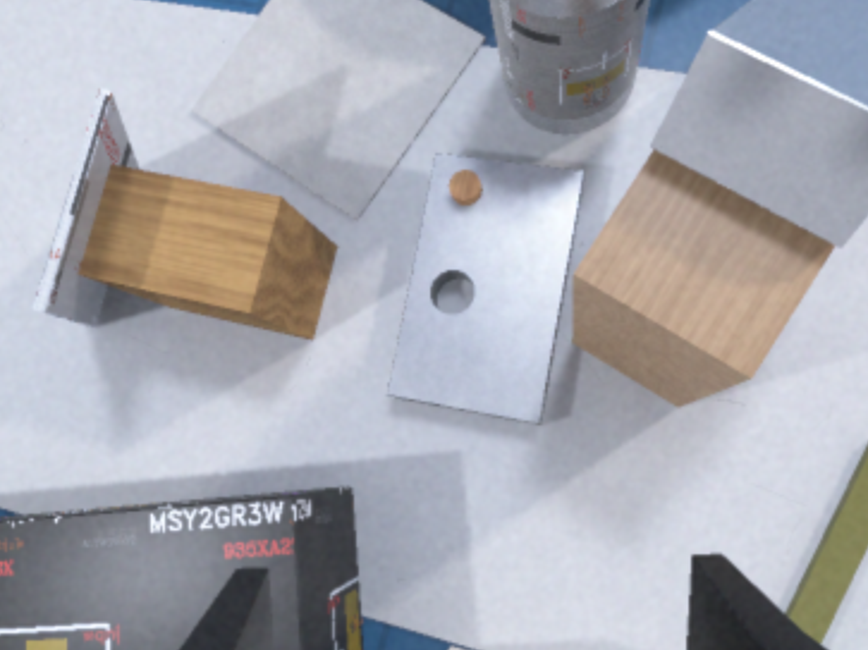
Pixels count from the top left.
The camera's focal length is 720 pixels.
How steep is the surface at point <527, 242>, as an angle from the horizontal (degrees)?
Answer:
about 0°
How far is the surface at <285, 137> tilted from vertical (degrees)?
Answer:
about 90°
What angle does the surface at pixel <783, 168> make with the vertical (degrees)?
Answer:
about 44°
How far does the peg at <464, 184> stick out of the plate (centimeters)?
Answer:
about 0.7cm
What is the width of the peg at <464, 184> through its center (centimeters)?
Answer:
about 1.3cm
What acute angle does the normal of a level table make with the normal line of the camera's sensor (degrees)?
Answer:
about 14°
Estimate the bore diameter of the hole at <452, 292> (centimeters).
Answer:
about 1.9cm
